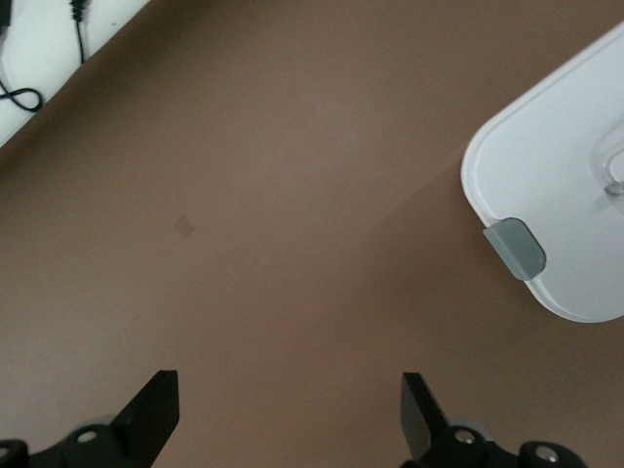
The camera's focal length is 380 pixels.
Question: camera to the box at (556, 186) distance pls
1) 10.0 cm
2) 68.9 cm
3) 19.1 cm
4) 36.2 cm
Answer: 4

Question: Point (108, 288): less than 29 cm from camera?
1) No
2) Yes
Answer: 1

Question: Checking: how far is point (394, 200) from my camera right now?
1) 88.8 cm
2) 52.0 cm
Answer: 2

